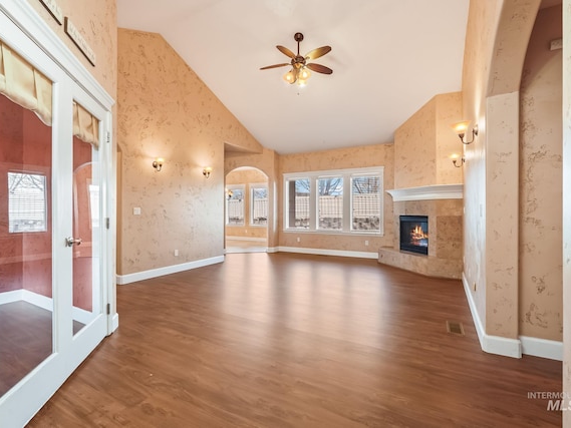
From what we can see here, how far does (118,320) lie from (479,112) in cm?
462

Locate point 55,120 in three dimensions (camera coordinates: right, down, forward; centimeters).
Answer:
(-162, -66, 198)

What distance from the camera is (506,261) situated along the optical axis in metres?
2.54

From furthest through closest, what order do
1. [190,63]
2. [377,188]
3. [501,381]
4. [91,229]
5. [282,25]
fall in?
[377,188] > [190,63] > [282,25] > [91,229] > [501,381]

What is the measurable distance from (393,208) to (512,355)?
5056mm

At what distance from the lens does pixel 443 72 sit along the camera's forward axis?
5.26 metres

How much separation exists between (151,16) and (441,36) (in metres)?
4.89

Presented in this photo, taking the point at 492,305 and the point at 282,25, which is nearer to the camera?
the point at 492,305

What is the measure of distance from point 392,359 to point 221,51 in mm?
5966

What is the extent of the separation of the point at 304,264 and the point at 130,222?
390 cm

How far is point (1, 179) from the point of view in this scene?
1.61 metres

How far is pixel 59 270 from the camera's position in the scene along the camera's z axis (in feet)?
6.62

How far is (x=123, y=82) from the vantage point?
4954 millimetres

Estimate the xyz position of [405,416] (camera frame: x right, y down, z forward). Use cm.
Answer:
(74, 126, 179)

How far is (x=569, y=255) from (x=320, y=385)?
5.54ft

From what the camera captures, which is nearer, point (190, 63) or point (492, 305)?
point (492, 305)

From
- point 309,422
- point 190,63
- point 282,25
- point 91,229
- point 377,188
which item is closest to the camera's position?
point 309,422

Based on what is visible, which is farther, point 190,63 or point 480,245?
point 190,63

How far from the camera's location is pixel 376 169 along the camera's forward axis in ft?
25.7

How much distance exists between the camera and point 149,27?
531 cm

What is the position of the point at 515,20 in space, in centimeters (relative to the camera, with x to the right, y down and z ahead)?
(163, -137, 207)

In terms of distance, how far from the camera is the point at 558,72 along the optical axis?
2.42m

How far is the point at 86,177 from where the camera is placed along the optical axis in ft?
8.21
